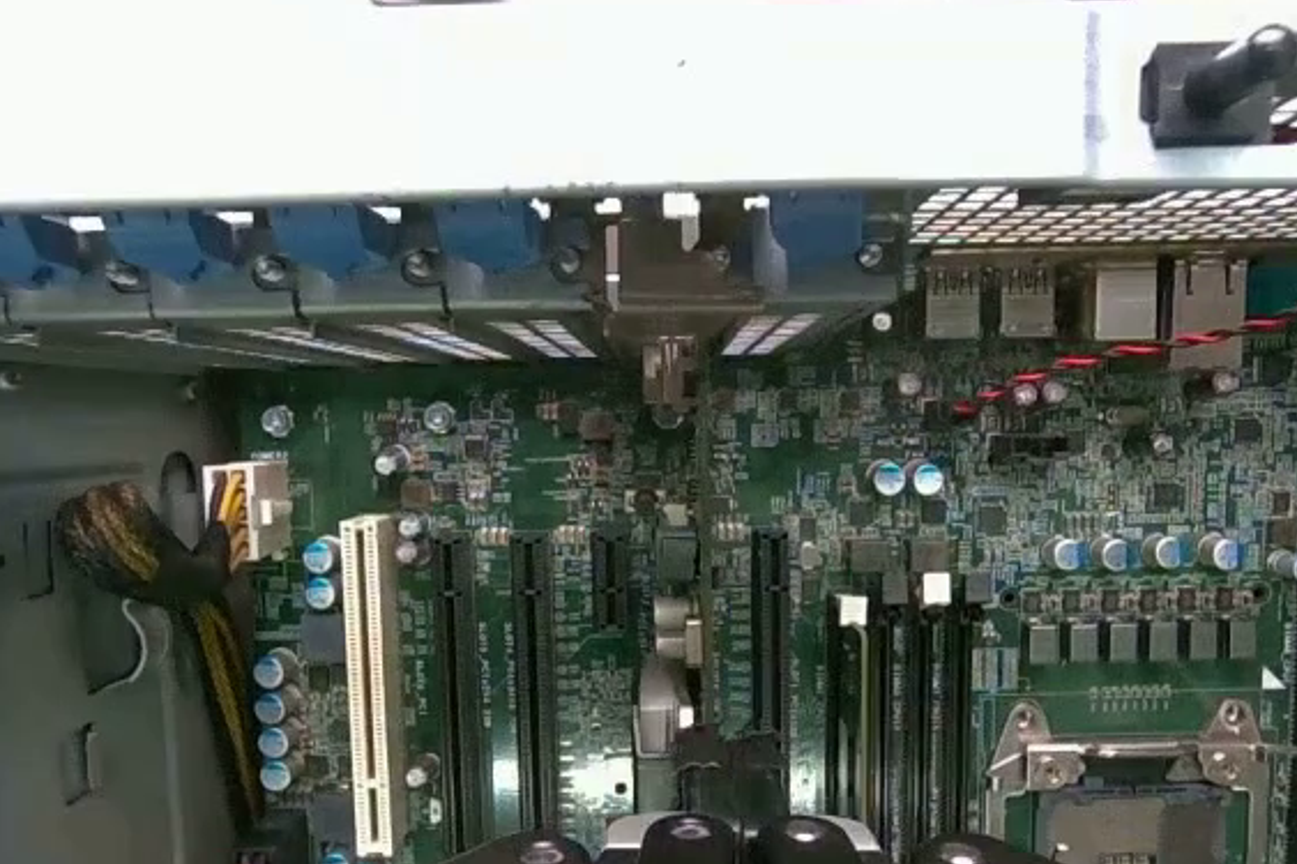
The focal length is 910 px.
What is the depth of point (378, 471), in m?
0.232
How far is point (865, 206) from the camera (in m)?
0.117
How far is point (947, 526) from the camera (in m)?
0.235
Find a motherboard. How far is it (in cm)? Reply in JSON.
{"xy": [1003, 616], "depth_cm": 23.6}
